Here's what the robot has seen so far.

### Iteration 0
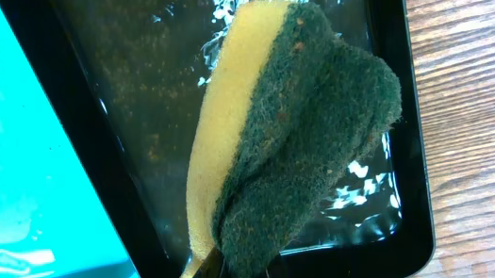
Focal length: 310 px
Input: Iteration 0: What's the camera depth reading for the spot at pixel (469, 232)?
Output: about 8.4 in
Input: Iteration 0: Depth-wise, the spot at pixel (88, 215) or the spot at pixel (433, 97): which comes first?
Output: the spot at pixel (433, 97)

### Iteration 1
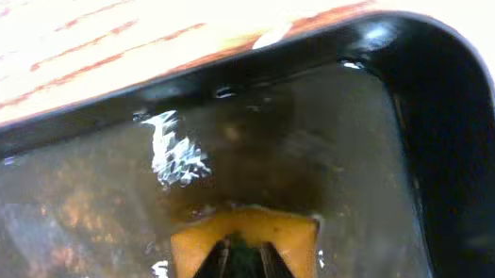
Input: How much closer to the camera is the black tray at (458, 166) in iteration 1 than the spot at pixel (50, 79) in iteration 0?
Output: 3.4 in
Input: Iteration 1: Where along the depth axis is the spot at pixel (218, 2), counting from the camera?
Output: about 4.1 in
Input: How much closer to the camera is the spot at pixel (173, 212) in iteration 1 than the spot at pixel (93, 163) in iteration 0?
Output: 3.0 in
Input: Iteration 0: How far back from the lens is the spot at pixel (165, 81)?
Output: about 7.6 in
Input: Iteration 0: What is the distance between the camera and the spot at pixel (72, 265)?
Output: about 10.0 in
